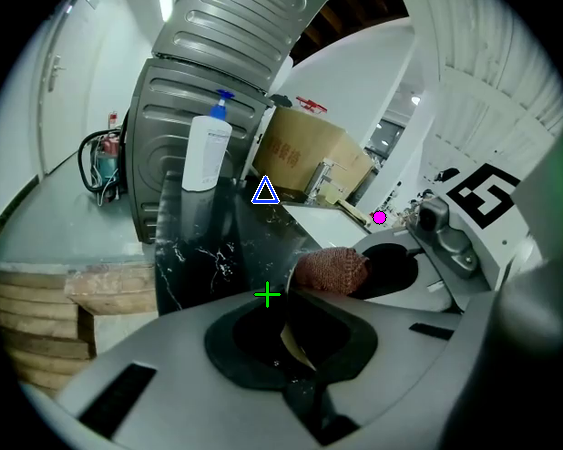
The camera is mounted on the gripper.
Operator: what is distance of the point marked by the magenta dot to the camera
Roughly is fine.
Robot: Approx. 1401 mm
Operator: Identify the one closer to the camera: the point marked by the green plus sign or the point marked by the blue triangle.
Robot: The point marked by the green plus sign
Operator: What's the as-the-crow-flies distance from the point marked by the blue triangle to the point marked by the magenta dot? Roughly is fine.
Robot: Approx. 1539 mm
